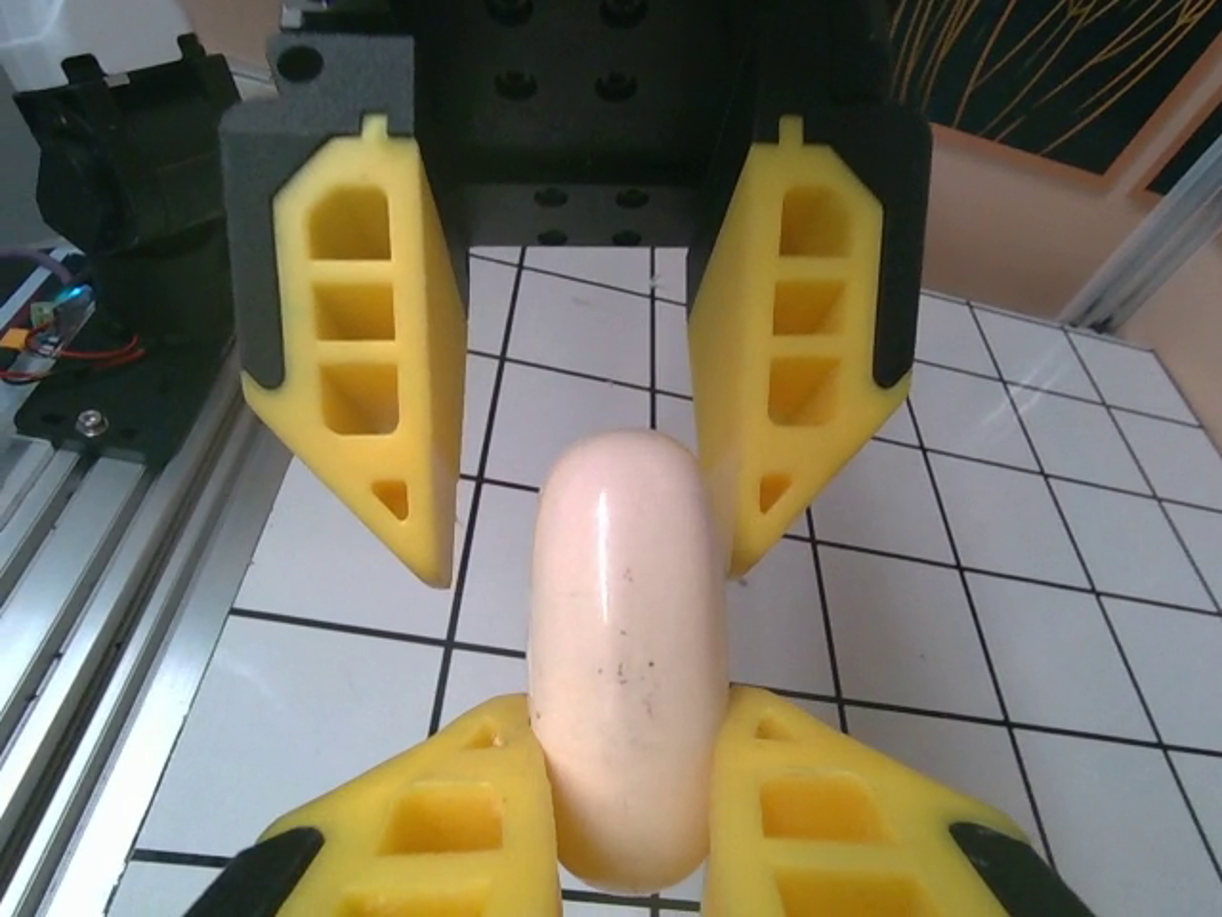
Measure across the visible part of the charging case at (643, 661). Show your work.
True span ≈ 2.2 cm
Edges: (527, 658), (726, 664)
Span in the image = √((726 - 527)² + (664 - 658)²) = 199 px
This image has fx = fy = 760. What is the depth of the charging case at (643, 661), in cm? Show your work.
Distance from the camera = focal length · true span / span in the image = 760 · 2.2 / 199 = 8.4 cm
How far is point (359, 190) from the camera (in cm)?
10.1
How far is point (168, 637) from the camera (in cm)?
32.4
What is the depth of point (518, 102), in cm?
12.3
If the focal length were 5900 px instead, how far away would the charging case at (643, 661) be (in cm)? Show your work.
Distance from the camera = focal length · true span / span in the image = 5900 · 2.2 / 199 = 65.2 cm
